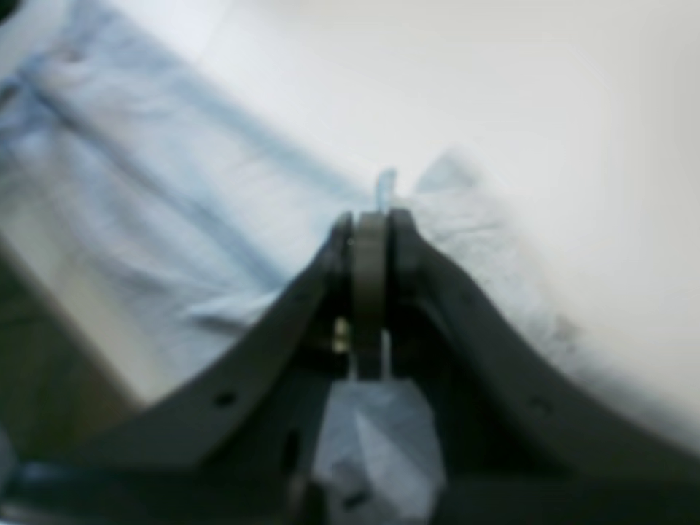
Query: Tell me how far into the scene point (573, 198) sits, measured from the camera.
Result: About 7.3 in
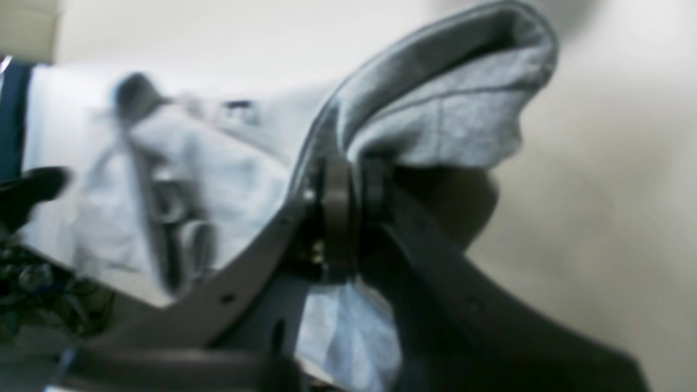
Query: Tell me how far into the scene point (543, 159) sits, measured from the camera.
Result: About 4.9 in
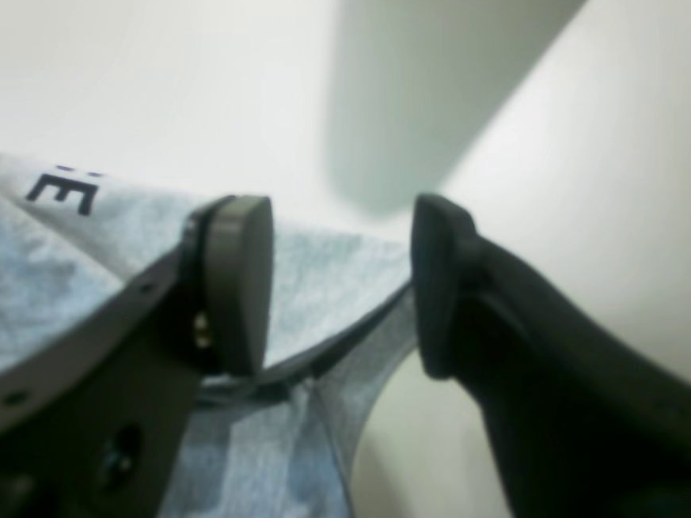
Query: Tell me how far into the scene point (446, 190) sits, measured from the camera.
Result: About 9.1 in
